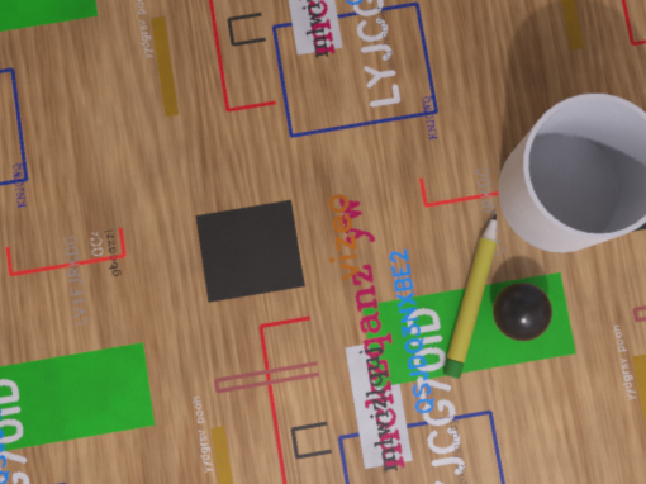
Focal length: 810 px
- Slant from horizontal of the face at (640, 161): 90°
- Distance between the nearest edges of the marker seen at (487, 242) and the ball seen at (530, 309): 1.0 cm
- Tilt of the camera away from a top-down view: 6°
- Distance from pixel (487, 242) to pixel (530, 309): 5.9 cm
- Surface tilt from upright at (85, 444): 90°
